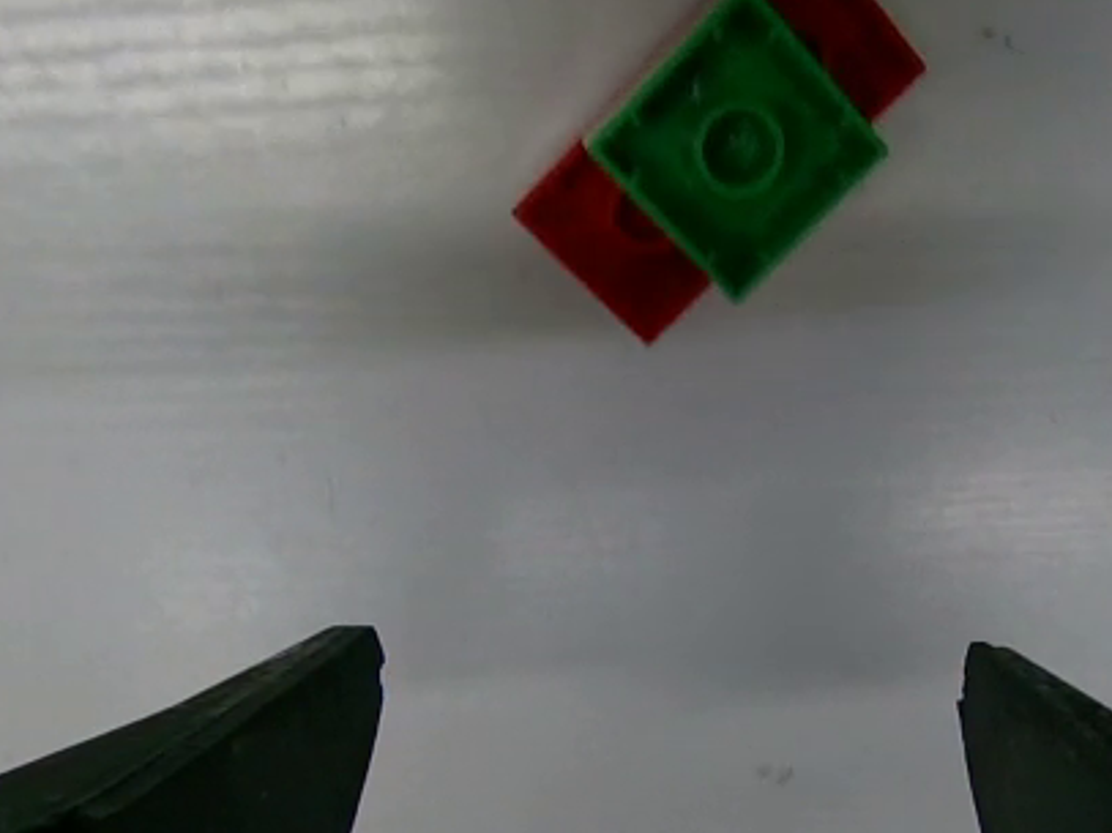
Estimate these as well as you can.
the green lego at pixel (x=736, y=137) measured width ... 0.03 m
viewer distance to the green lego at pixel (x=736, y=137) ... 0.16 m
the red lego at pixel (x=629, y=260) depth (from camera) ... 0.18 m
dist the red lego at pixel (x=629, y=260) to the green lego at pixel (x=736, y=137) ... 0.03 m
